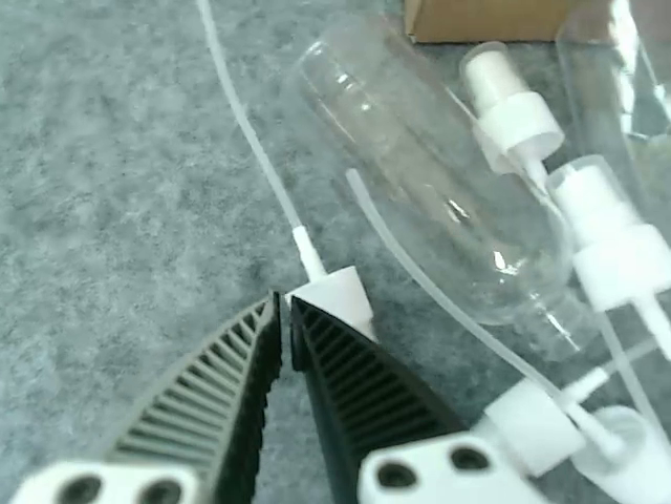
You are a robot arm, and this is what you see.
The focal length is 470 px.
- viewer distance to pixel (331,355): 10.7 cm
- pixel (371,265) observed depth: 14.5 cm
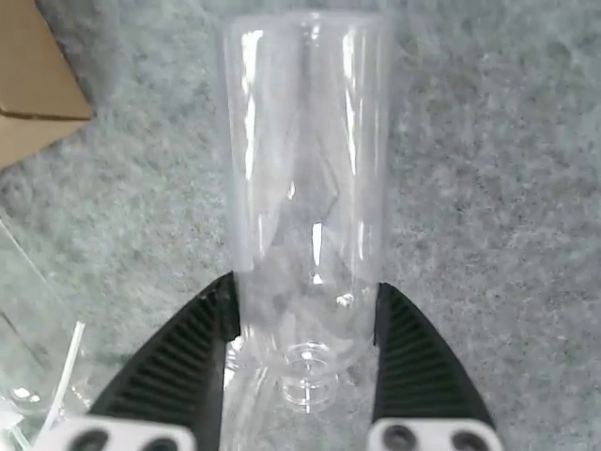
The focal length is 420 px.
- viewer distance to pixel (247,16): 17.2 cm
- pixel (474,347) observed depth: 18.5 cm
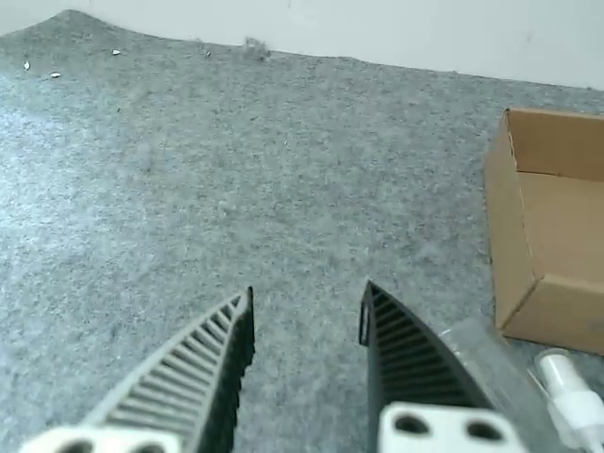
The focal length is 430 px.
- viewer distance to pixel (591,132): 29.6 cm
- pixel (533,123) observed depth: 30.2 cm
